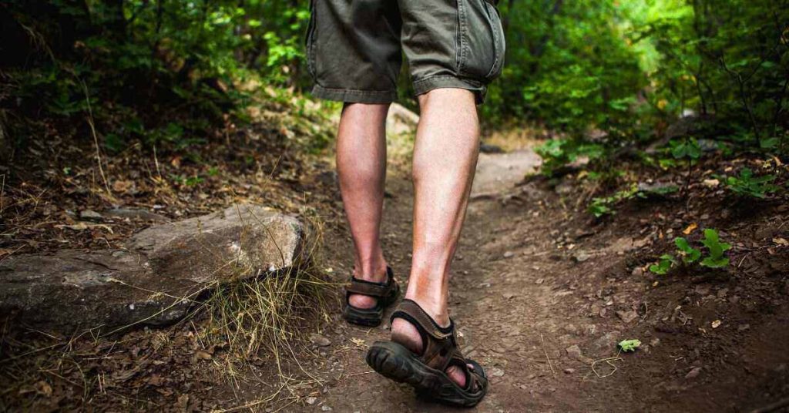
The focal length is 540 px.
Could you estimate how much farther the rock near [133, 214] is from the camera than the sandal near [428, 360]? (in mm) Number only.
418
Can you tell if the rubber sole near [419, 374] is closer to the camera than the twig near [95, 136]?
Yes.
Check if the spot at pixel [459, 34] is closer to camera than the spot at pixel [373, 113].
Yes.
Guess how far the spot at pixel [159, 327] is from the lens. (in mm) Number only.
979
